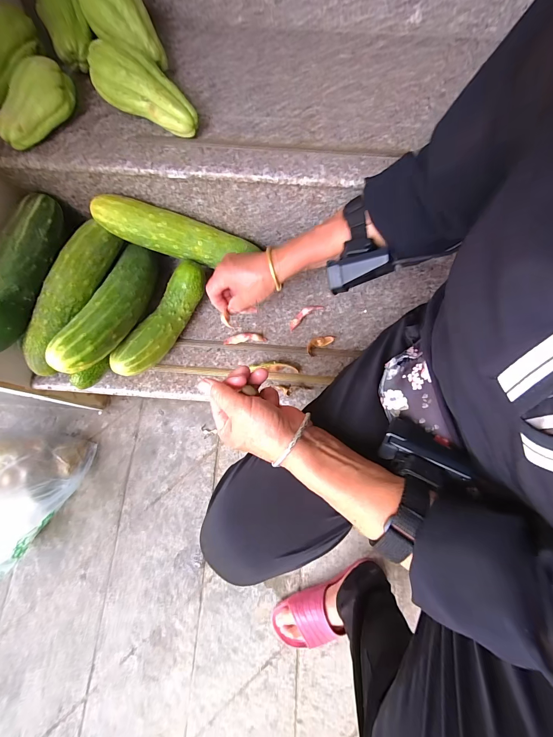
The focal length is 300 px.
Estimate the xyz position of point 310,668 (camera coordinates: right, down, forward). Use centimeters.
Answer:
(6.6, 58.7, 58.1)

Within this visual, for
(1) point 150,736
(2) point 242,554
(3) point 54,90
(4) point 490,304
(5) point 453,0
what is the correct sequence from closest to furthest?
(4) point 490,304
(2) point 242,554
(3) point 54,90
(5) point 453,0
(1) point 150,736

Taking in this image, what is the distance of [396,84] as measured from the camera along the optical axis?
41.5 centimetres

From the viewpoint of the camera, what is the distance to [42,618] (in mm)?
598

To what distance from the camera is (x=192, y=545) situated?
63.3 cm

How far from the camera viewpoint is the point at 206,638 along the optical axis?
59.3 cm

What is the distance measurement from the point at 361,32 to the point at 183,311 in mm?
492

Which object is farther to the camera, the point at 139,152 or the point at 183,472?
the point at 183,472

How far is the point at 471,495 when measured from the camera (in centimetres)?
26.7

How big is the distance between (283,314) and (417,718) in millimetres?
492

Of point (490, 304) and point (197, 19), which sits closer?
point (490, 304)

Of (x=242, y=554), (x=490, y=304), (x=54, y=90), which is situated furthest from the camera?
(x=54, y=90)

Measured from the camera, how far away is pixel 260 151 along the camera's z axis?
1.238 feet

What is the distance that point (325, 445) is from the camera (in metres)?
0.278

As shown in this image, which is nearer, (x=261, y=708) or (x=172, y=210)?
(x=172, y=210)

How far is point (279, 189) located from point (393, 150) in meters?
0.152

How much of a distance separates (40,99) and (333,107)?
0.361 metres

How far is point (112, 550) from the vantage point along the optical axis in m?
0.631

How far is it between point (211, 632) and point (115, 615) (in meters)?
0.198

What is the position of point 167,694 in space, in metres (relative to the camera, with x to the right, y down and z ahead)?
(-0.208, 0.620, 0.566)

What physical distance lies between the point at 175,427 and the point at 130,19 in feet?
2.174

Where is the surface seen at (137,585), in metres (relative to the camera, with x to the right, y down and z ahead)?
(-0.288, 0.449, 0.615)

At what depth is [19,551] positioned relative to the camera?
22.87 inches
